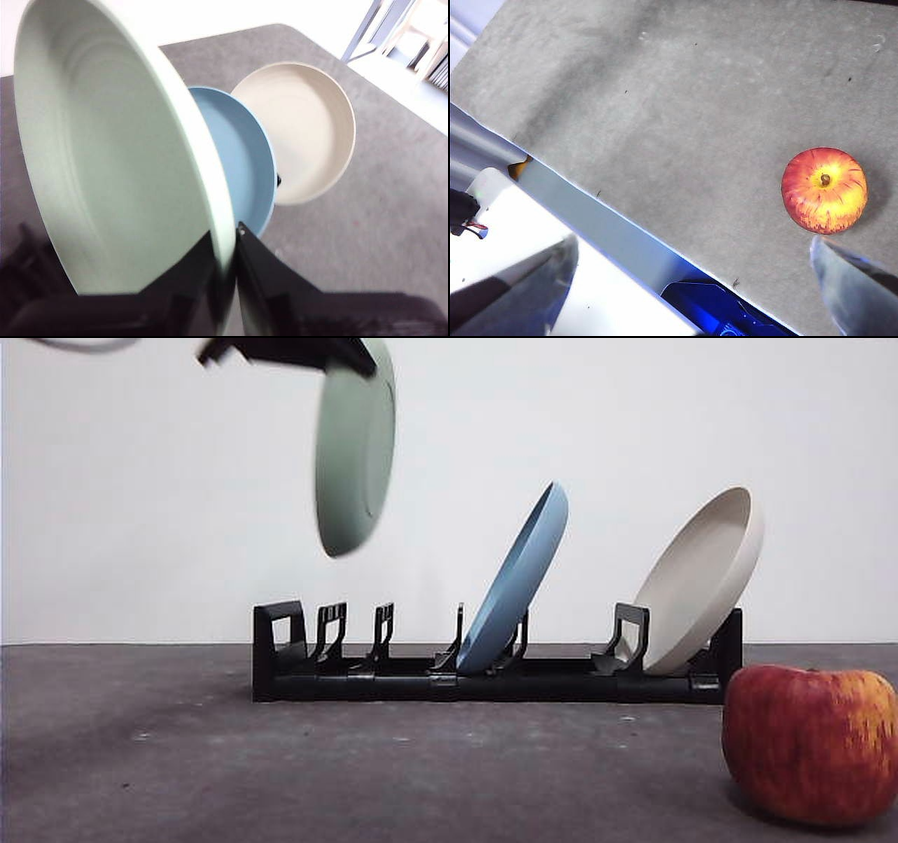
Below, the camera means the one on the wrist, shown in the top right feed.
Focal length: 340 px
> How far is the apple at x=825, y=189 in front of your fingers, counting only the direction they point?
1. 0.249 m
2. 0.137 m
2
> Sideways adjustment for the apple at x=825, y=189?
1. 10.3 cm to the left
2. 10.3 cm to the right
2
